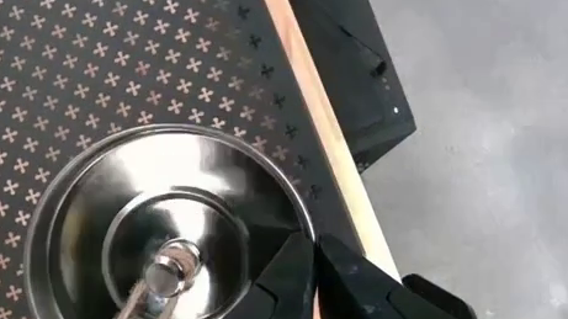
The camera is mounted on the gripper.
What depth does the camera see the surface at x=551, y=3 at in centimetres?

113.2 cm.

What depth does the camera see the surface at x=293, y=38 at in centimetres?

31.9 cm.

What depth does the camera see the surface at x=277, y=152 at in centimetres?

19.3 cm.

